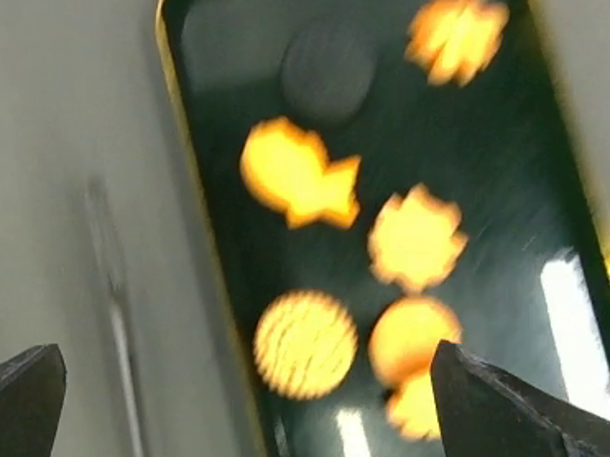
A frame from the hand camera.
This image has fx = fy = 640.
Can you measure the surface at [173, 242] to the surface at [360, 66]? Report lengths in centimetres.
13cm
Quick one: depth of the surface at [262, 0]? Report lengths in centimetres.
34cm
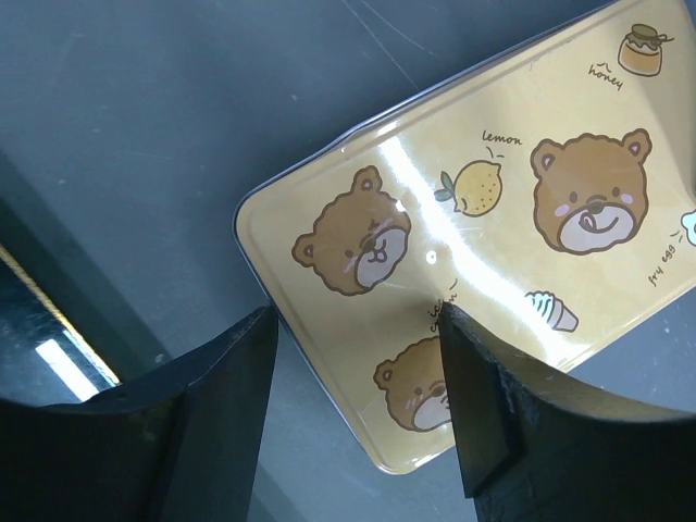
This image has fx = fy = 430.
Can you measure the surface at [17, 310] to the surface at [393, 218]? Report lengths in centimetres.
14cm
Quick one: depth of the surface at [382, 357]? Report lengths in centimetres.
14cm
